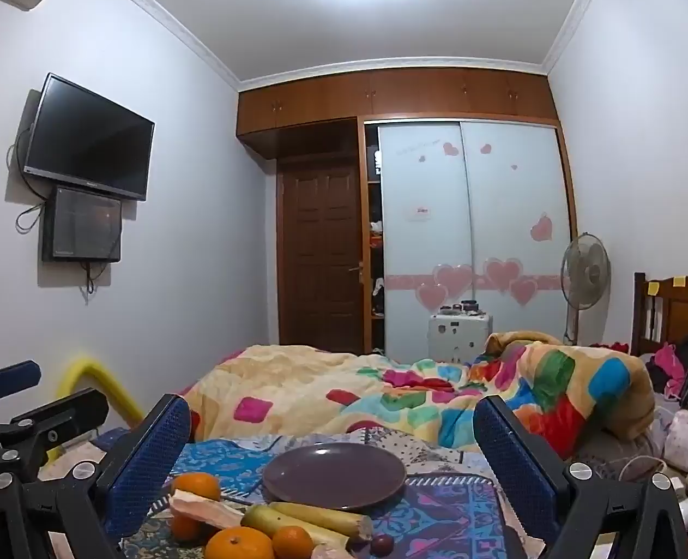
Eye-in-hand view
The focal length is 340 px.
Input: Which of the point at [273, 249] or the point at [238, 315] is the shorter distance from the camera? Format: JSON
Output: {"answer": "point at [238, 315]"}
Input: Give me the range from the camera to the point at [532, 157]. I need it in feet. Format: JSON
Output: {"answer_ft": 6.7}
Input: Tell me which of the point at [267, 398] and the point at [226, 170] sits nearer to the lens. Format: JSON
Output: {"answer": "point at [267, 398]"}
